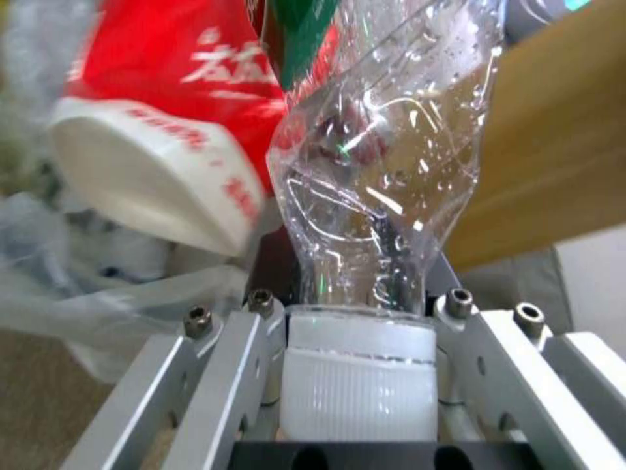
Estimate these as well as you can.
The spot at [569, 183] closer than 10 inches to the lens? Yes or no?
No.
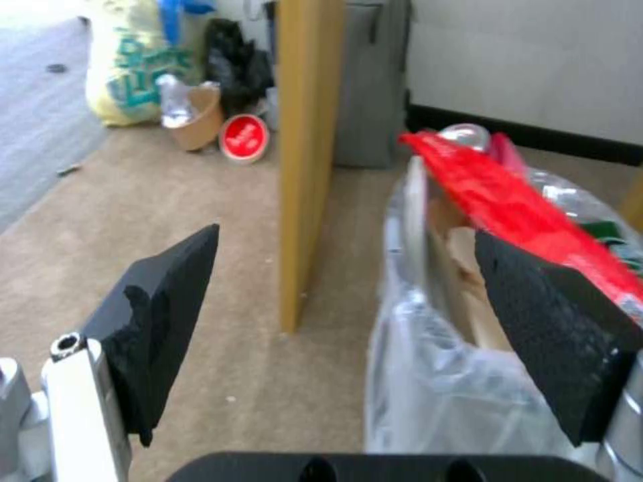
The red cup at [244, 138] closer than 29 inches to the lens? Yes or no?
No.
